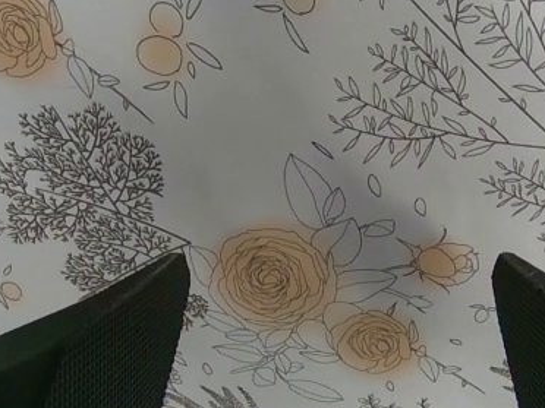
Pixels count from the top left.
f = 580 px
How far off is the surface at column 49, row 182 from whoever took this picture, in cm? 18.6
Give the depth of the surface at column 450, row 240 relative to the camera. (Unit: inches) 6.8
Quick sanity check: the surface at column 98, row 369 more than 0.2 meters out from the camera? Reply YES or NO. NO
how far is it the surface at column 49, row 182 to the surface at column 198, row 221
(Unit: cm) 4.7
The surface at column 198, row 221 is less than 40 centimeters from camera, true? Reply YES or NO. YES
